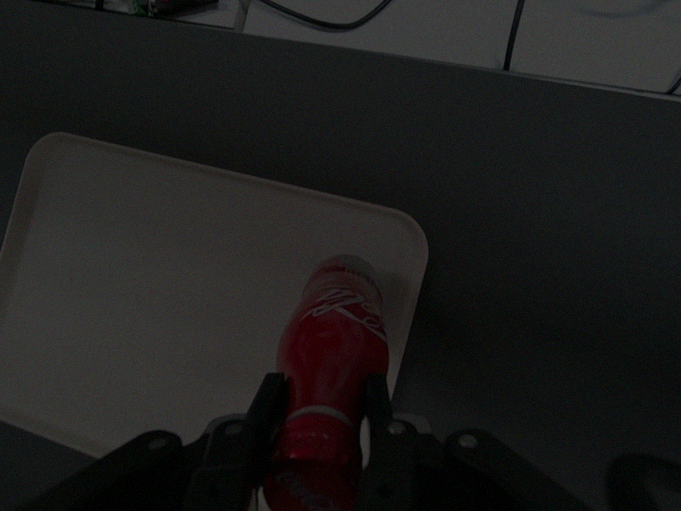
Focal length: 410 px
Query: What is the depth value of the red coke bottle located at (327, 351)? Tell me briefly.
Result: Roughly 14.4 cm.
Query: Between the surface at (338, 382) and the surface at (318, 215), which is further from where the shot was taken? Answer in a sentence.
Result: The surface at (318, 215) lies farther out.
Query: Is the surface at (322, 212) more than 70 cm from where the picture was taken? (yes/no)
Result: no
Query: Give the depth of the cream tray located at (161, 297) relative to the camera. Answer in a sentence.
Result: I'd say 35.4 cm.
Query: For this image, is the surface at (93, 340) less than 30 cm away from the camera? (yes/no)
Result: no
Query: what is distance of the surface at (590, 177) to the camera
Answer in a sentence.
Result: I'd estimate 30.9 cm.
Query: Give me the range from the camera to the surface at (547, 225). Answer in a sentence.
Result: It's about 31.1 cm away.
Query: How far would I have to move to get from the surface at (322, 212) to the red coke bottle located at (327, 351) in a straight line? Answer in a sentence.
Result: It comes to 20.6 cm.
